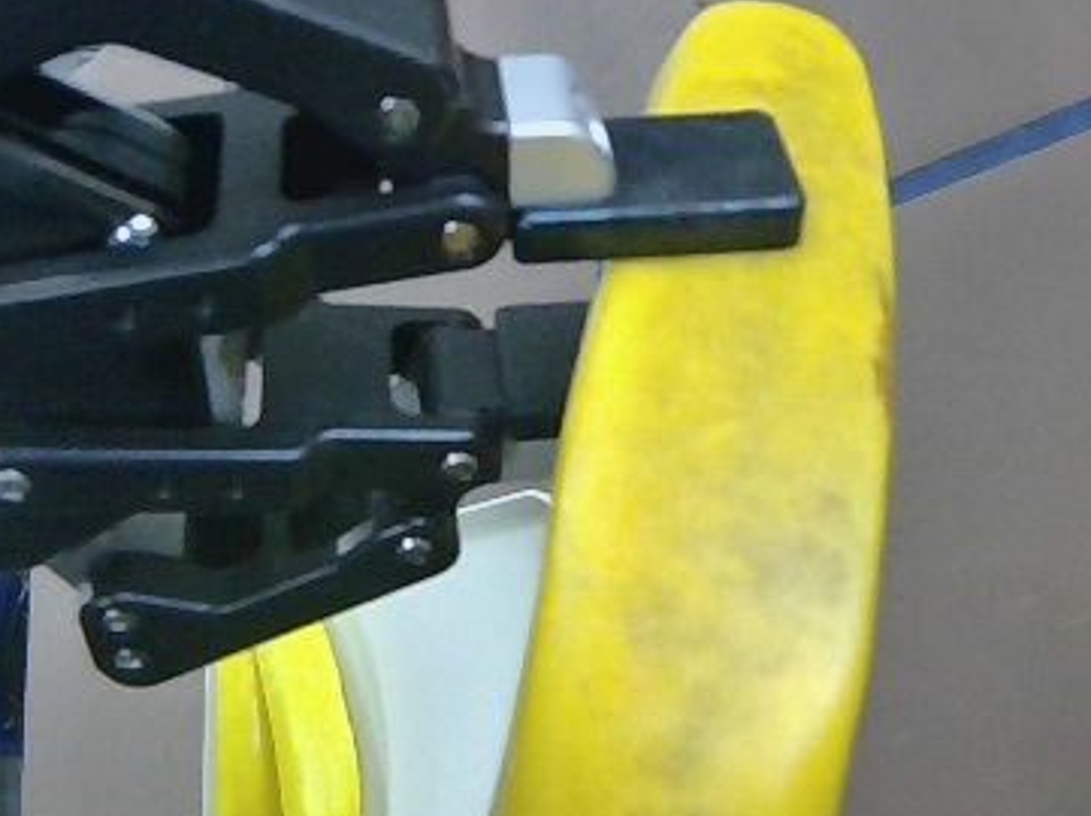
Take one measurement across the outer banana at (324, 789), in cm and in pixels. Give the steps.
True size ≈ 4.1 cm
Opposite edges: (280, 792), (358, 787)
Apparent size = √((358 - 280)² + (792 - 787)²) = 78 px
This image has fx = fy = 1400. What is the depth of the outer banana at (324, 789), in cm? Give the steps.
Depth = focal length · true size / apparent size = 1400 · 4.1 / 78 = 73.6 cm
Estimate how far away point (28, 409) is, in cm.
17.4
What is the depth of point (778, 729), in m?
0.131
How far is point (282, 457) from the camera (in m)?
0.181
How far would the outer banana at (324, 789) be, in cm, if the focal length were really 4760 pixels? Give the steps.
Depth = focal length · true size / apparent size = 4760 · 4.1 / 78 = 250.2 cm
